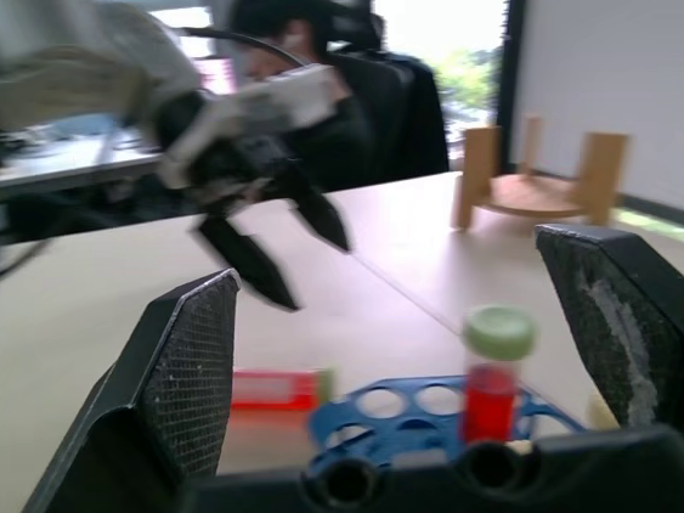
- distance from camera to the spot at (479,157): 0.607 m
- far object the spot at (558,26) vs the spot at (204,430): the spot at (558,26)
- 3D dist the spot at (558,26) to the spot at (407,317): 0.620 m
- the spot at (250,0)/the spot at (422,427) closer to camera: the spot at (422,427)
